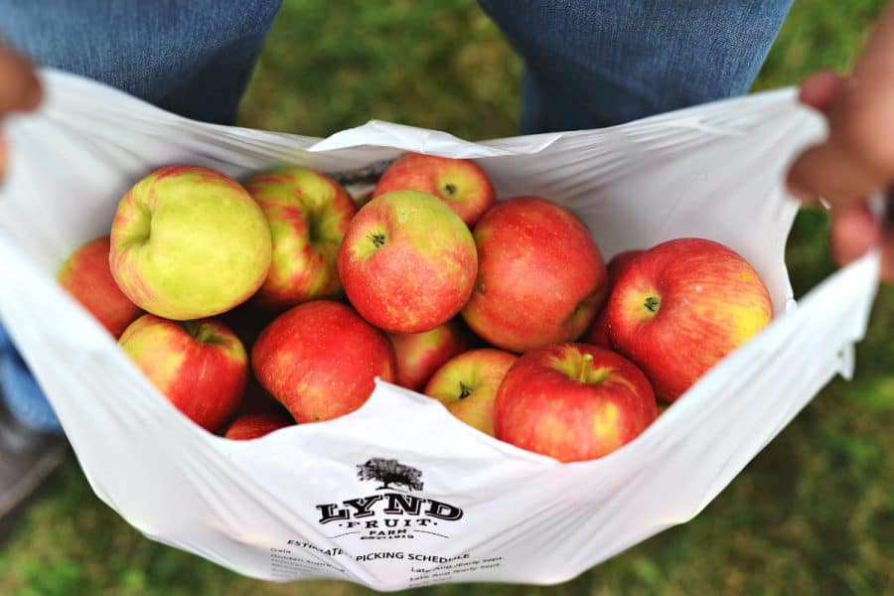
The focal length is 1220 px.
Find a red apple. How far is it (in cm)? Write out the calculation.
Pixel: (684, 310)
Edge pixels: (623, 354), (750, 266)
Apparent size = sqrt((750 - 623)^2 + (354 - 266)^2) = 155 px
Physical size ≈ 7.4 cm
Distance from the camera = focal length * physical size / apparent size = 1220 * 7.4 / 155 = 58.2 cm
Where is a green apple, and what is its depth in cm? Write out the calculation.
Pixel: (189, 243)
Edge pixels: (111, 237), (270, 247)
Apparent size = sqrt((270 - 111)^2 + (247 - 237)^2) = 159 px
Physical size ≈ 7.5 cm
Distance from the camera = focal length * physical size / apparent size = 1220 * 7.5 / 159 = 57.5 cm
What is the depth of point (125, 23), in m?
0.561
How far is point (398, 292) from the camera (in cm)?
58.8
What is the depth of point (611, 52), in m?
0.646
